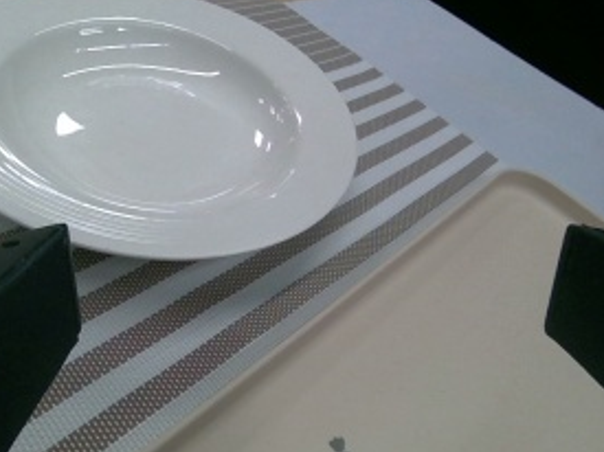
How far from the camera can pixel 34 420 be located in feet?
0.499

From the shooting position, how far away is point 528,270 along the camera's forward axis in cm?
28.7

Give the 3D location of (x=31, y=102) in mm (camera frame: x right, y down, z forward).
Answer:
(-137, -63, 230)

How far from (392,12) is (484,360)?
1.295ft

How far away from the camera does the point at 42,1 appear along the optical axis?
0.256 metres

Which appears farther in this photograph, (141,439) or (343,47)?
(343,47)

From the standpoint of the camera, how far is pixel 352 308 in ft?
0.731

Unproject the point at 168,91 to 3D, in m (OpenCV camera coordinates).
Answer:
(-0.081, -0.082, 0.283)

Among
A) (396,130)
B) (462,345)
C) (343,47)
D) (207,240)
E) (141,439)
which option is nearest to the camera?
(141,439)

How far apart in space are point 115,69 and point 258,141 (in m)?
0.095

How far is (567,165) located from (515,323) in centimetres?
20.1

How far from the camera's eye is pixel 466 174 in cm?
34.2

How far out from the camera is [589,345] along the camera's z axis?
3.52 inches

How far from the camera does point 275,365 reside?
0.188 meters

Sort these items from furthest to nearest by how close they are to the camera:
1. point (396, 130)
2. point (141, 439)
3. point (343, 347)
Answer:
point (396, 130) → point (343, 347) → point (141, 439)

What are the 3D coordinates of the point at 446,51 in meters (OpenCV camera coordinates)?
(0.139, -0.170, 0.478)

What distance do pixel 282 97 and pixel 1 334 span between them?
0.241 meters

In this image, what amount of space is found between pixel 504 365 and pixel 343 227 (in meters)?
0.103

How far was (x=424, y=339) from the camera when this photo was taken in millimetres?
228

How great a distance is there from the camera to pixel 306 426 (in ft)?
0.592

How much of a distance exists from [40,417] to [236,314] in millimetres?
84

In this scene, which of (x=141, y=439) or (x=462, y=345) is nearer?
(x=141, y=439)

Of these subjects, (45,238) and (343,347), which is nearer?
(45,238)
